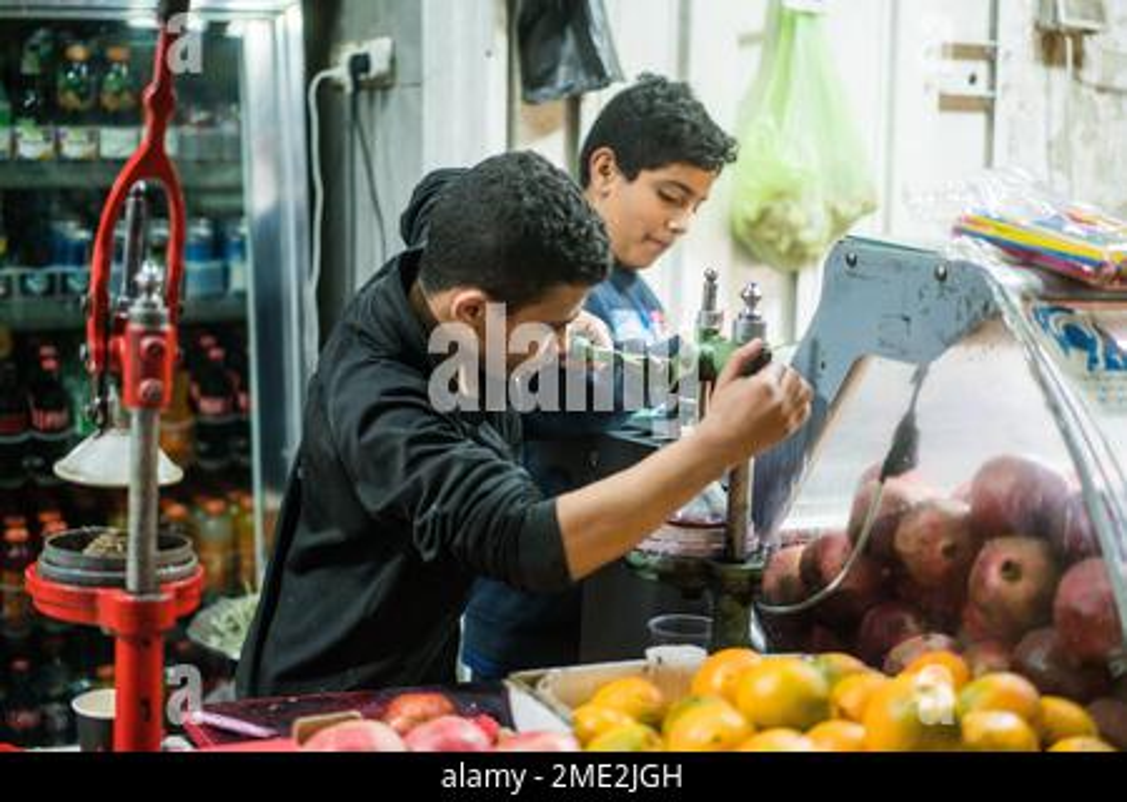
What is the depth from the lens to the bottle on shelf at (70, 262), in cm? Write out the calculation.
Edge pixels: (70, 219), (70, 295)
Real span across the line of sight: about 19.5 cm
Span in pixels = 295 - 219 = 76 px
Focal length: about 1470 px
Depth = focal length * real span / span in pixels = 1470 * 19.5 / 76 = 377.2 cm
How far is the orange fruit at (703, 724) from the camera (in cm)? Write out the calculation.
Edge pixels: (663, 728), (753, 728)
Real span across the line of sight: about 9.0 cm
Span in pixels = 753 - 663 = 90 px
Depth = focal length * real span / span in pixels = 1470 * 9.0 / 90 = 147.0 cm
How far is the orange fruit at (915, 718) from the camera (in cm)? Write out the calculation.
Edge pixels: (862, 719), (956, 719)
Real span across the line of sight: about 9.2 cm
Span in pixels = 956 - 862 = 94 px
Depth = focal length * real span / span in pixels = 1470 * 9.2 / 94 = 143.9 cm
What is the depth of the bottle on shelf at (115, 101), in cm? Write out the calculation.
Edge pixels: (118, 44), (117, 159)
Real span across the line of sight: about 29.2 cm
Span in pixels = sqrt((118 - 117)^2 + (159 - 44)^2) = 115 px
Depth = focal length * real span / span in pixels = 1470 * 29.2 / 115 = 373.3 cm
